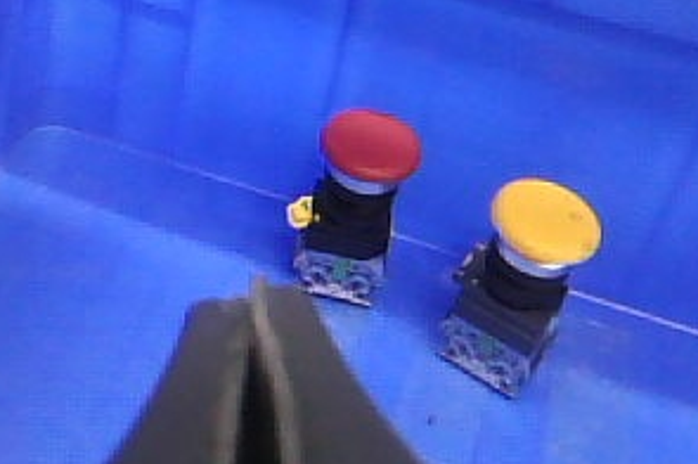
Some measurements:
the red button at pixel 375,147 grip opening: 0.036 m
